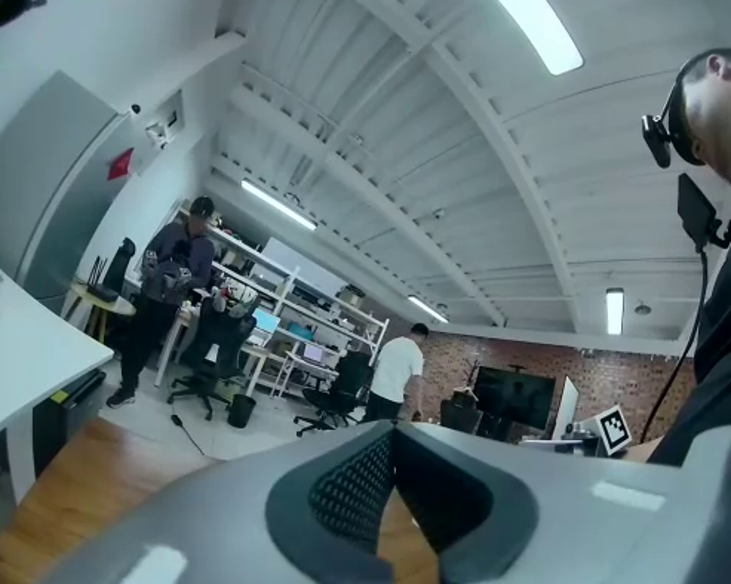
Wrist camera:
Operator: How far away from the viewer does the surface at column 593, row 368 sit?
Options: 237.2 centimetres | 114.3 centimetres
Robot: 237.2 centimetres
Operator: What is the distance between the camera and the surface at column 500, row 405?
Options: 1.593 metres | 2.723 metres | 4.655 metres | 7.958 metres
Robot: 2.723 metres
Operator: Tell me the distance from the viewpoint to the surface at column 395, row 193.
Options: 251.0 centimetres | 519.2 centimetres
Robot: 251.0 centimetres
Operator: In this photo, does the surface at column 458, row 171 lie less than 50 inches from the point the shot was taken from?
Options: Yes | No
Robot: No
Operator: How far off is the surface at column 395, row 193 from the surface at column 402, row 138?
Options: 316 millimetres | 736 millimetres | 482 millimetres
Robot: 736 millimetres
